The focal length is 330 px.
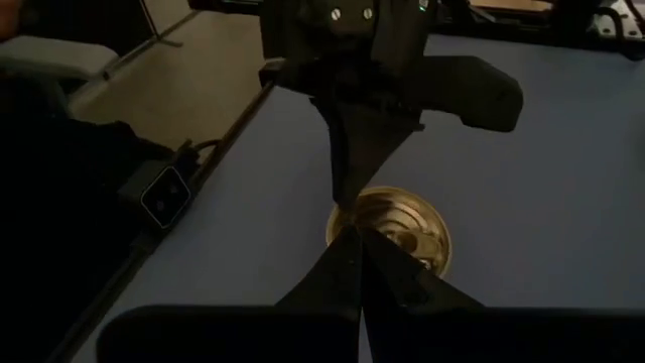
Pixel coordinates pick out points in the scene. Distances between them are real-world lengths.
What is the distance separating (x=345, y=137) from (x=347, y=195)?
0.136 feet

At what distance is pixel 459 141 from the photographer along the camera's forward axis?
1.164ft

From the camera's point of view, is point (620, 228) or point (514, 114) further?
point (620, 228)

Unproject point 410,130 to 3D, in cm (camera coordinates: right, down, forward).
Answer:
(5.9, -3.6, 22.6)

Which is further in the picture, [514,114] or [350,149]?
[350,149]

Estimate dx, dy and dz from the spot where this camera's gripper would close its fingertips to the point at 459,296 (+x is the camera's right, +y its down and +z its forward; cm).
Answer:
(1.5, 0.3, -4.8)

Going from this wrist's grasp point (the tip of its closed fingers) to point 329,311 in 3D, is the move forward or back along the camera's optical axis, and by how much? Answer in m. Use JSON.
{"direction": "back", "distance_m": 0.073}

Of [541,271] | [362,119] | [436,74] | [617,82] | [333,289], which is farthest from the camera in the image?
[617,82]

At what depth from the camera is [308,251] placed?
0.912ft

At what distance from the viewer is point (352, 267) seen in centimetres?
7.5

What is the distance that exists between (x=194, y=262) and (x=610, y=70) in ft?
1.794

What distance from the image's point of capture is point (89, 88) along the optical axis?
196.8 cm

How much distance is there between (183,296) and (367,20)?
23.5cm

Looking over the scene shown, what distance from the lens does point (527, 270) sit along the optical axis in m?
0.255

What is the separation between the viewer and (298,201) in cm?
31.5

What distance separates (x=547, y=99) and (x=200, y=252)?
423mm

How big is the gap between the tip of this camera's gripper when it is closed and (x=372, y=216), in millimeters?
133

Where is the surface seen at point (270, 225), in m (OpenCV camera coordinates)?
(-0.048, 0.037, 0.297)

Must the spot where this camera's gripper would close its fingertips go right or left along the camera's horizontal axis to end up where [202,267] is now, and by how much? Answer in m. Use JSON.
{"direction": "left", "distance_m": 0.112}

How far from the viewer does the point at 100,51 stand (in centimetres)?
66.4

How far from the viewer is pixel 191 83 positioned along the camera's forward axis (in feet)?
6.471

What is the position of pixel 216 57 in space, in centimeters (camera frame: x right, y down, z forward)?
(-71.3, -82.9, 216.9)

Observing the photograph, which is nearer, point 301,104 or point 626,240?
point 626,240

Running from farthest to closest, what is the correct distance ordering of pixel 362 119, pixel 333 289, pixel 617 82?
pixel 617 82 → pixel 362 119 → pixel 333 289

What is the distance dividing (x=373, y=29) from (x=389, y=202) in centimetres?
11.6

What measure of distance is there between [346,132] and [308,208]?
10.9 cm

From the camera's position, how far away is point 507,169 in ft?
1.065
